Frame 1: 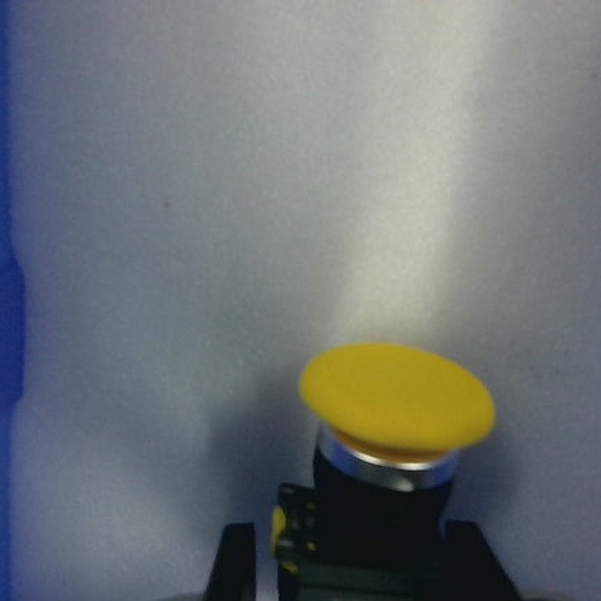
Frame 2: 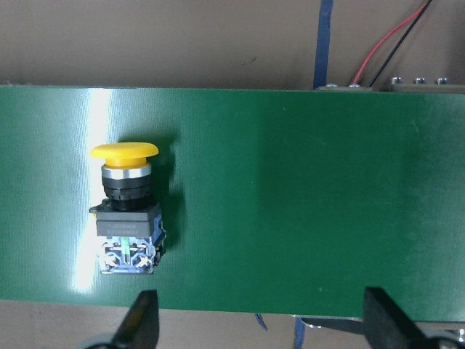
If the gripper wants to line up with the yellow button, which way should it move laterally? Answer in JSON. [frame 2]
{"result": "left"}
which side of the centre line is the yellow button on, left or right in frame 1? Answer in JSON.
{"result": "right"}
